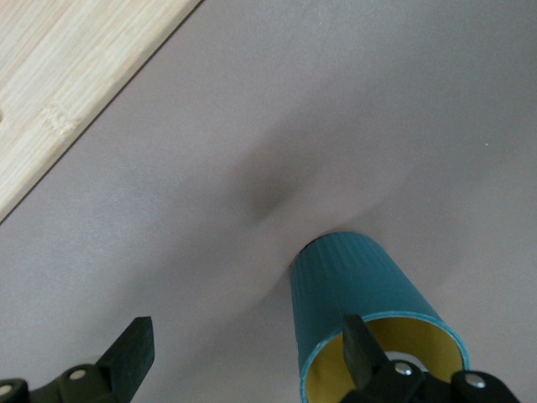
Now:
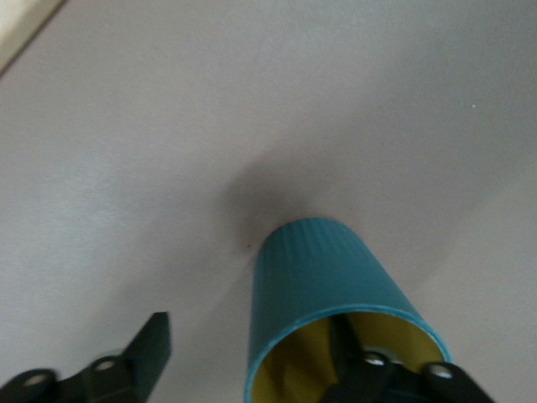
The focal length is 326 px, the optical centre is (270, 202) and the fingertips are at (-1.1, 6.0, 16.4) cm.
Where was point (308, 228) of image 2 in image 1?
[340, 244]
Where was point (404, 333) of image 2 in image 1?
[431, 339]
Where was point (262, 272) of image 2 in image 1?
[302, 287]
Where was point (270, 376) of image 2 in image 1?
[318, 378]
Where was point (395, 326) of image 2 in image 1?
[420, 330]
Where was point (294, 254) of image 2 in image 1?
[332, 270]
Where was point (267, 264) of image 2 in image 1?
[307, 279]
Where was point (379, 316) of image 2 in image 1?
[406, 320]
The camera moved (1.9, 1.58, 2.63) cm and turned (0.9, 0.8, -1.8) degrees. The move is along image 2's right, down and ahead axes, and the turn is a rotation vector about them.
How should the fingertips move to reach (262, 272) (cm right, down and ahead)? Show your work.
Match in image 1: (302, 287)
Lens distortion: small
Without the rotation = (302, 287) rotated by (-0.9, -0.8, 1.8) degrees = (295, 293)
Parallax in x = 295 - 262 = 33 px
Pixels from centre = 295 - 270 = 25 px
Depth = (focal length * move right - pixels from centre * move ahead) / parallax = (326 * 1.9 - 25 * 2.63) / 33 = (619.4 - 65.75) / 33 = 553.65 / 33 = 16.8 cm
Right of the camera = (x - centre x) * depth / focal length = (262 - 270) * 16.8 / 326 = -0.4 cm
Down from the camera = (y - centre y) * depth / focal length = (272 - 202) * 16.8 / 326 = 3.6 cm
From the fingertips = (right, down, depth) - fingertips = (-0.4, 3.6, 16.8) - (-1.1, 6.0, 16.4) = (0.7, -2.4, 0.4) cm
Between the fingers? no
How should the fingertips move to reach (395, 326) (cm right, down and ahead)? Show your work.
Match in image 1: (420, 330)
Lens distortion: small
Without the rotation = (420, 330) rotated by (-0.9, -0.8, 1.8) degrees = (411, 340)
Parallax in x = 411 - 395 = 16 px
Pixels from centre = 411 - 270 = 141 px
Depth = (focal length * move right - pixels from centre * move ahead) / parallax = (326 * 1.9 - 141 * 2.63) / 16 = (619.4 - 370.83) / 16 = 248.57 / 16 = 15.5 cm
Right of the camera = (x - centre x) * depth / focal length = (395 - 270) * 15.5 / 326 = 5.9 cm
Down from the camera = (y - centre y) * depth / focal length = (326 - 202) * 15.5 / 326 = 5.9 cm
From the fingertips = (right, down, depth) - fingertips = (5.9, 5.9, 15.5) - (-1.1, 6.0, 16.4) = (7.0, -0.1, -0.9) cm
Between the fingers? no
